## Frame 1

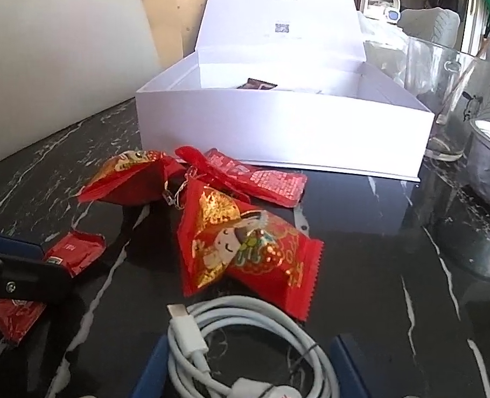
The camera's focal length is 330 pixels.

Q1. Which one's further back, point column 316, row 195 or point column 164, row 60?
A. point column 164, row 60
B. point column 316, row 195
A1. A

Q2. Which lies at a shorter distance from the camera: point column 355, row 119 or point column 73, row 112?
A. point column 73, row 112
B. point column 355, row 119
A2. B

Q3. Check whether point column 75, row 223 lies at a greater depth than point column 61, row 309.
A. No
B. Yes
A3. B

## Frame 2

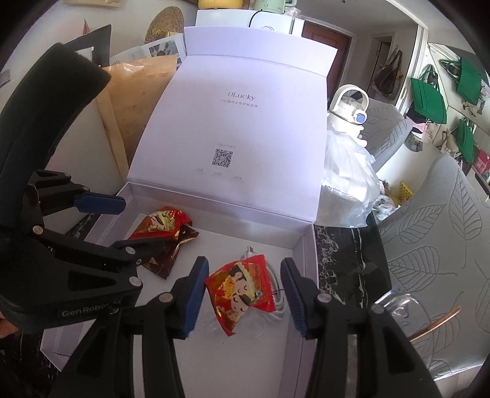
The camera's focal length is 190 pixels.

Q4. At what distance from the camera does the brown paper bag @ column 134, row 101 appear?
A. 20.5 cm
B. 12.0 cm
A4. A

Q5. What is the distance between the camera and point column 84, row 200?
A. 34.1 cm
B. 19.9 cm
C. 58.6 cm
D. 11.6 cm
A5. D

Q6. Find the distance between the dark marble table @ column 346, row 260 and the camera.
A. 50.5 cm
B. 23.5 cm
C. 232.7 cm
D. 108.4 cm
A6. B

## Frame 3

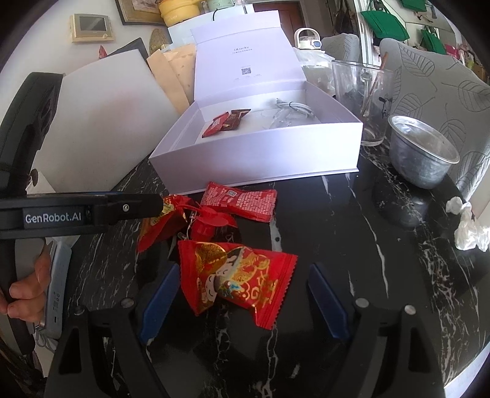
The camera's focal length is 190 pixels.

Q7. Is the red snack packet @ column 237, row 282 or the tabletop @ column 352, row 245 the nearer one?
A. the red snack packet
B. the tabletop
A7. A

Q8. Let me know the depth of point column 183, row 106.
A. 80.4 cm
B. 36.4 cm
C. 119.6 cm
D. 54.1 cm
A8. B

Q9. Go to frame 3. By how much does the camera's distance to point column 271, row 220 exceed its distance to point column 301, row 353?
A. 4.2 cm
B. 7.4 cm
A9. B

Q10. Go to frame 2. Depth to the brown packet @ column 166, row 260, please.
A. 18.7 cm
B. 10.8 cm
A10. A

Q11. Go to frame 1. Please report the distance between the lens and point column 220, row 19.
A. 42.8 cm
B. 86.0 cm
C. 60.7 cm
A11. A

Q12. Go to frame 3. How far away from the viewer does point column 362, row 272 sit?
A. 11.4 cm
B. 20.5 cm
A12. A

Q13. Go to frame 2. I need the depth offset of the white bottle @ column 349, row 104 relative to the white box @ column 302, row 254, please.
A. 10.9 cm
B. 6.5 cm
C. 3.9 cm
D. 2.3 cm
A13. A

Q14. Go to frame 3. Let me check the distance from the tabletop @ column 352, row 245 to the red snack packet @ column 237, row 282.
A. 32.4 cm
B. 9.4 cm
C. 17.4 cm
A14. B

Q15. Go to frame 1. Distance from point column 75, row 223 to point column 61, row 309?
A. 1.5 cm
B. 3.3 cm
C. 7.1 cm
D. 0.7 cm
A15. C

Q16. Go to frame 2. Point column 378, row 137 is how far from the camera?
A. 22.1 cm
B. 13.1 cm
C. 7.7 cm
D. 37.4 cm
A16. D

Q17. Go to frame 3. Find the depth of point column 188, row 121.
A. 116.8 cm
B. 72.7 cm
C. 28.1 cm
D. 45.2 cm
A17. C

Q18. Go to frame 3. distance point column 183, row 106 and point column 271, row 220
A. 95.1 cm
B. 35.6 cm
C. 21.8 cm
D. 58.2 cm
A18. B

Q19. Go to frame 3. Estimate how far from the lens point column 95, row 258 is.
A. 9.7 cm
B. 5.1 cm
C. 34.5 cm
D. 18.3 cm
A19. D

